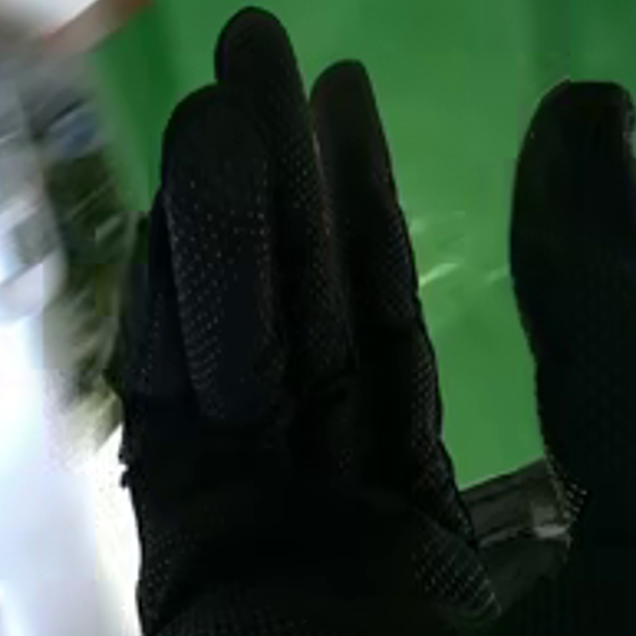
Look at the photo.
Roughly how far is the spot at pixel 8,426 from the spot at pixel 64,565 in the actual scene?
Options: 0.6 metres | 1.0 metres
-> 0.6 metres
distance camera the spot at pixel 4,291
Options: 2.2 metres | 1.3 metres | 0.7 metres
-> 2.2 metres
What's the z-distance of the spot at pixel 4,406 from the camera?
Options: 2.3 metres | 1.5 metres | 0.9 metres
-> 2.3 metres
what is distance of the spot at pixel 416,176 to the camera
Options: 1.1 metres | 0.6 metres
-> 1.1 metres
